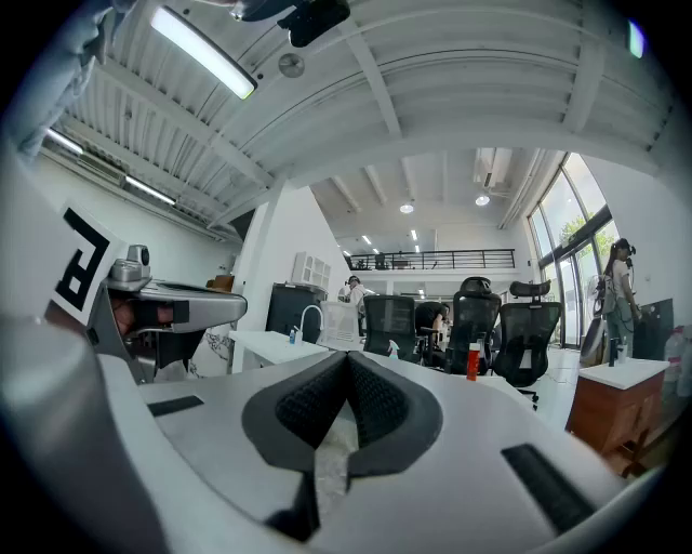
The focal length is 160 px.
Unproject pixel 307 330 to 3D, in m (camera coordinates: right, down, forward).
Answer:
(-0.412, 0.598, 1.649)

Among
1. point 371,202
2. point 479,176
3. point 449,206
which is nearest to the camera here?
point 479,176

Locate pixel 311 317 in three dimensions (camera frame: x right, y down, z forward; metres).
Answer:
(-0.371, 0.467, 1.695)

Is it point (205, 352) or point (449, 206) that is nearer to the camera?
point (205, 352)

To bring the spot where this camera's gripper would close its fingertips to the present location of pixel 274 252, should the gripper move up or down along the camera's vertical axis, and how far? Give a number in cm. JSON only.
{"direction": "up", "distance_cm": 29.8}

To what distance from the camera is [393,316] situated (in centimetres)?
133.2

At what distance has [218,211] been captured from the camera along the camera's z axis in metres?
2.88

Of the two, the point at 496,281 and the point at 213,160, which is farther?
the point at 496,281

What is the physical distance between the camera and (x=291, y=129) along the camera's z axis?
1.41 meters

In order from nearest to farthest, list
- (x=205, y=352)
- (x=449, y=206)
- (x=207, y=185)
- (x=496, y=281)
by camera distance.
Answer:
(x=205, y=352) → (x=207, y=185) → (x=496, y=281) → (x=449, y=206)

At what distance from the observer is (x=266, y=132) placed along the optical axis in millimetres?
1419

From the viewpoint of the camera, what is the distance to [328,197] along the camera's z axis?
685.4cm

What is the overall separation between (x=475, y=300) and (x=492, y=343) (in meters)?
0.44

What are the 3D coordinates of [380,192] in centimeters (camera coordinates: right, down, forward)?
(136.4, -334.3, 620.6)

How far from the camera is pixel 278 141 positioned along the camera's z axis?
61.27 inches

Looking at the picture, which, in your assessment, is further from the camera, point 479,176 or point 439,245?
point 439,245

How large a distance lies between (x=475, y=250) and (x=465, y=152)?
3.24 m

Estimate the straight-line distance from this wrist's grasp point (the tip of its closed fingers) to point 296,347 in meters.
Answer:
1.22

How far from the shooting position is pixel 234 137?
1.46 m

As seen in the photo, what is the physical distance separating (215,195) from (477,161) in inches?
246.94

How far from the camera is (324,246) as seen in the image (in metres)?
4.20

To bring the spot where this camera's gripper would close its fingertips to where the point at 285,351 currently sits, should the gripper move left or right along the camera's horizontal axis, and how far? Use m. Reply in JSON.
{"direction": "left", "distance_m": 0.409}

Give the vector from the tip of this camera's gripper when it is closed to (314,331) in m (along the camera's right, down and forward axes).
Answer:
(-0.341, 0.565, 1.570)

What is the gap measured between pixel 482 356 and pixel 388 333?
807 mm

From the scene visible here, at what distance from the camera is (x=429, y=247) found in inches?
249.24

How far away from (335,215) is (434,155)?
5.16 metres

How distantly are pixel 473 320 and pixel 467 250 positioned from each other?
528.8cm
